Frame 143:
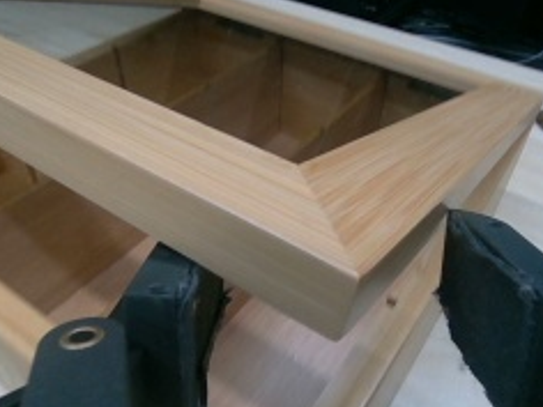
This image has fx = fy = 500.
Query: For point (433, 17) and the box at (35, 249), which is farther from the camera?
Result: point (433, 17)
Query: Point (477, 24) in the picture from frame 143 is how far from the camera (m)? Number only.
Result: 1.929
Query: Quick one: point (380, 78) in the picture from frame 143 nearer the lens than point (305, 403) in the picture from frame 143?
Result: no
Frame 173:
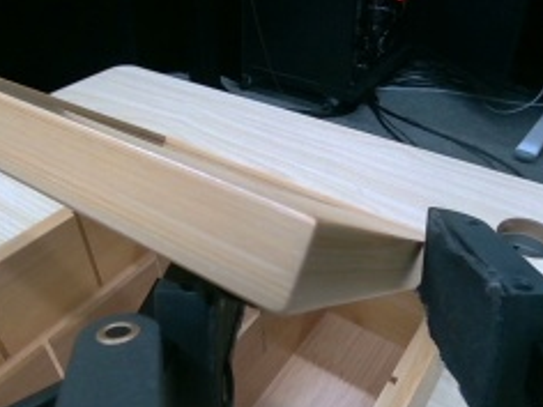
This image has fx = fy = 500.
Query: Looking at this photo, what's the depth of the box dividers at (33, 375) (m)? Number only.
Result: 0.230
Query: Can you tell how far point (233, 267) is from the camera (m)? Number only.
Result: 0.069
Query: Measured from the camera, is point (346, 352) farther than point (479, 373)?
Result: yes
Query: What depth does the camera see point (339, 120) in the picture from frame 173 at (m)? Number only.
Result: 1.836
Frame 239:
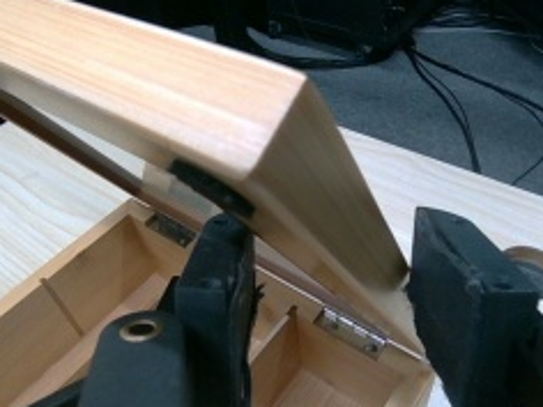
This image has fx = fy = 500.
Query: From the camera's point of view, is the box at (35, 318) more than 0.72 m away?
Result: no
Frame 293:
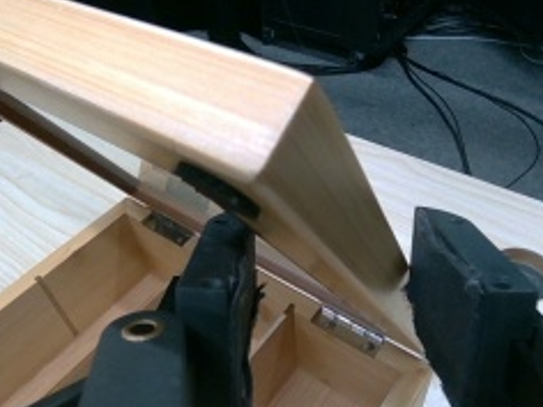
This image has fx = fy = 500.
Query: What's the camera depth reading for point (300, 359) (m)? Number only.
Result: 0.311
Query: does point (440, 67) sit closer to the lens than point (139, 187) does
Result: no
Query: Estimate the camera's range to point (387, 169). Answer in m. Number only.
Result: 0.466
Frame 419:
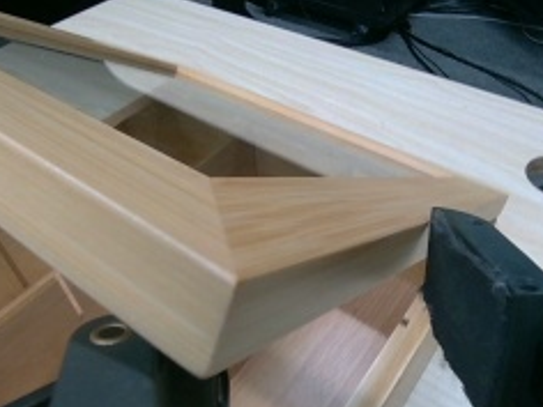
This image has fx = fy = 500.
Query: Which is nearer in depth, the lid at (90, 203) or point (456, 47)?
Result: lid at (90, 203)
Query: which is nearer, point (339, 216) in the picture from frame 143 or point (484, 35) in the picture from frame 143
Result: point (339, 216) in the picture from frame 143
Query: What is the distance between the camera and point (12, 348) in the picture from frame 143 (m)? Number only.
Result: 0.139
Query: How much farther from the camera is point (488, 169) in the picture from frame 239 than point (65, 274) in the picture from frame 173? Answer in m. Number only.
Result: 1.044
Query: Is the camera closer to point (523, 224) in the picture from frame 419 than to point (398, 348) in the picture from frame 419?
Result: no
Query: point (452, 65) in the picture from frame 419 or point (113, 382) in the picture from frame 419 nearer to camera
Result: point (113, 382) in the picture from frame 419
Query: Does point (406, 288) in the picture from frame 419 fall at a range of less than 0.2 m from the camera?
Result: no
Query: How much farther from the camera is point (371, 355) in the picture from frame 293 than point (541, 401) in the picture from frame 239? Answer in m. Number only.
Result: 0.186
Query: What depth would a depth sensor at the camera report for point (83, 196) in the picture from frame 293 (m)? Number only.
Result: 0.470
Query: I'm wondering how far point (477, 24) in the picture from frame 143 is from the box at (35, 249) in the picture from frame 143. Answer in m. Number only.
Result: 2.068
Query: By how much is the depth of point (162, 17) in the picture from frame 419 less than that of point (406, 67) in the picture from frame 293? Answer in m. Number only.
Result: 1.203
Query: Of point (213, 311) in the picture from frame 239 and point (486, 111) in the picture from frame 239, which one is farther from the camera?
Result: point (486, 111) in the picture from frame 239
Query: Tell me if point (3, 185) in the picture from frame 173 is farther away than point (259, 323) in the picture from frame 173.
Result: yes
